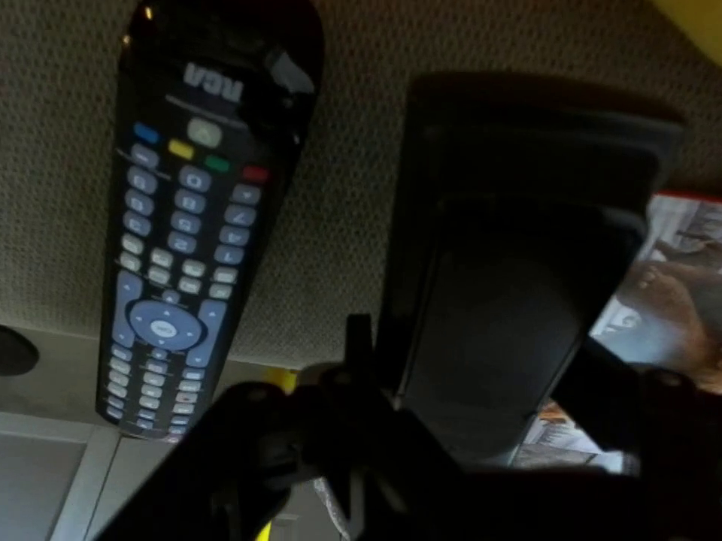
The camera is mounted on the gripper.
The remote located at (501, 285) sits 111 mm from the camera.
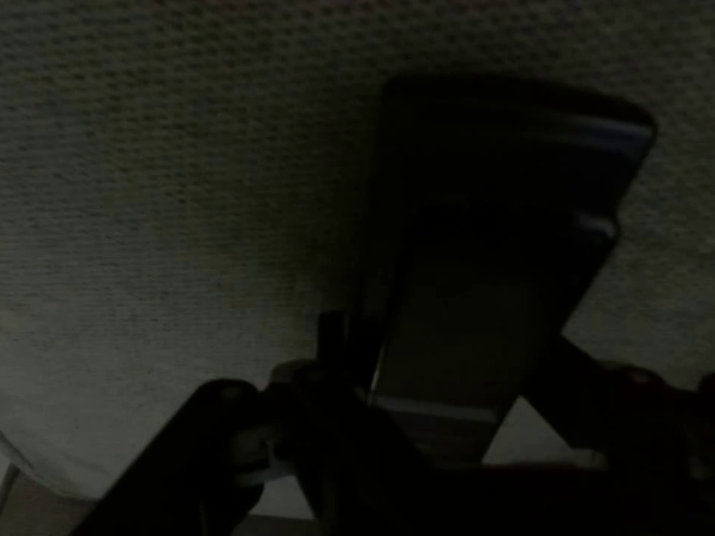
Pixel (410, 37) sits 114 mm from the camera.
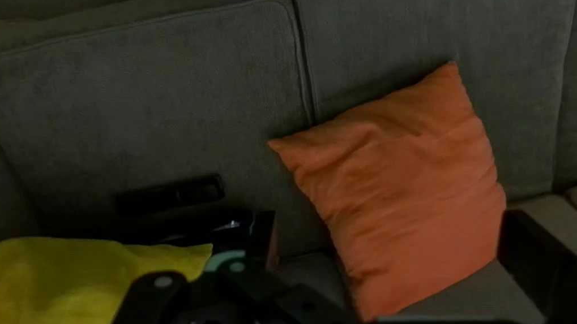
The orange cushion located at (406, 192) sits 772 mm from the camera.
